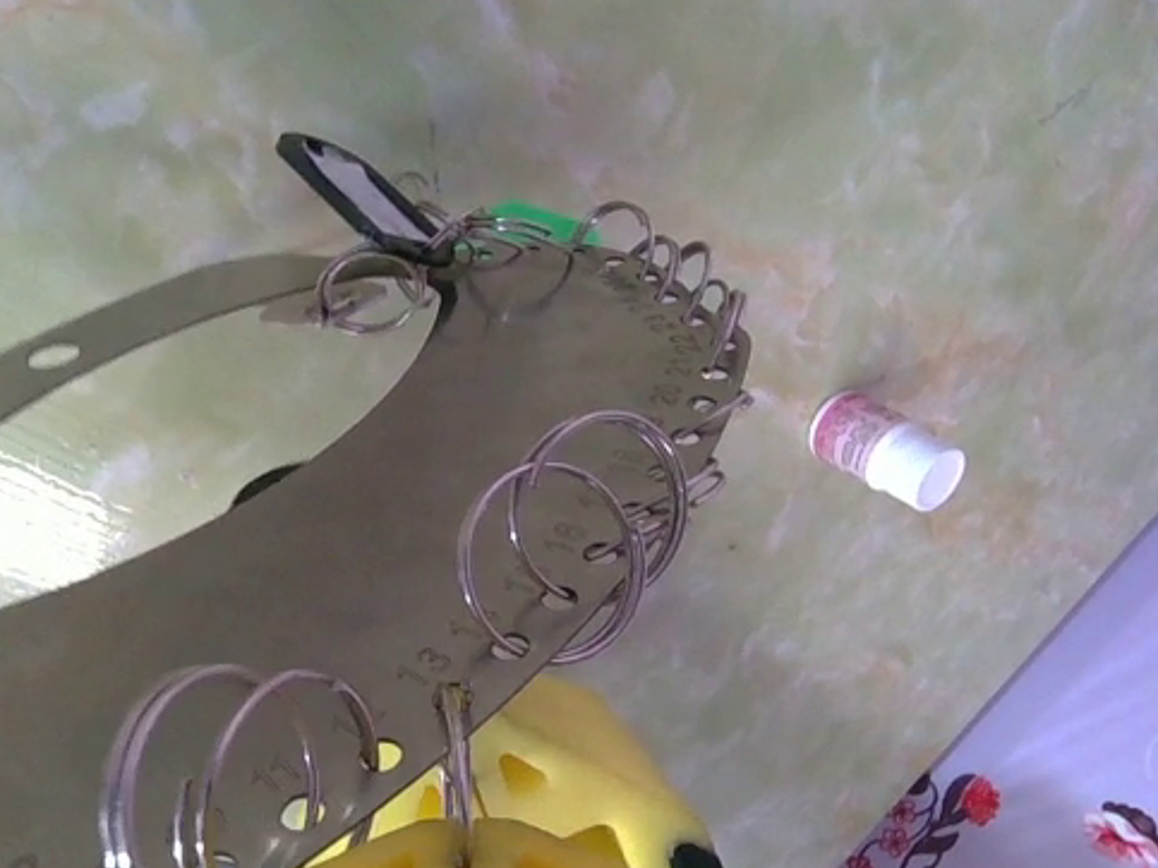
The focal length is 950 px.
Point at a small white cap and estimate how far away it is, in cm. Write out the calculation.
Pixel: (909, 466)
Edges: (877, 445), (952, 492)
Size in the image = √((952 - 877)² + (492 - 445)²) = 89 px
True size ≈ 3.2 cm
Depth = focal length × true size / size in the image = 950 × 3.2 / 89 = 34.2 cm
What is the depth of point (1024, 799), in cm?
62.4
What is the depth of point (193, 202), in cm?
21.4
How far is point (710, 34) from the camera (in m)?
0.259
